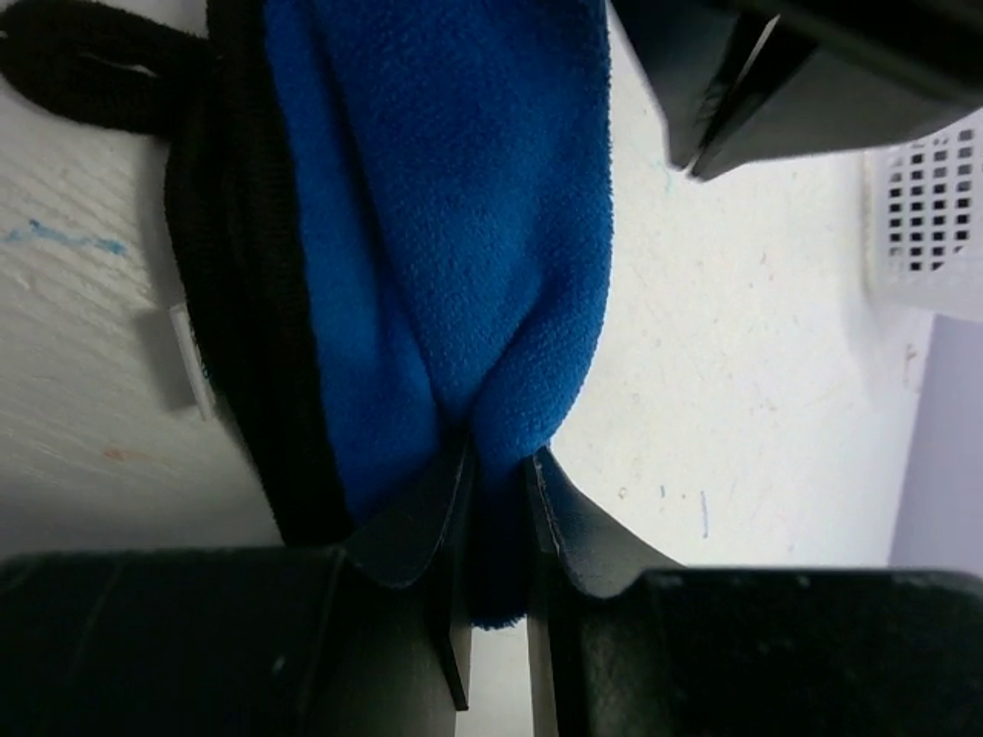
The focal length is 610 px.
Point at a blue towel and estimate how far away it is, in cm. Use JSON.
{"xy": [449, 137], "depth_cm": 11.4}
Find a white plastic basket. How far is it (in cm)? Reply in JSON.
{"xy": [926, 183], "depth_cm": 40.3}
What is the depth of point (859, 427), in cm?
48.0
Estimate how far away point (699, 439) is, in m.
0.271
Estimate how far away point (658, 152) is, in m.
0.229
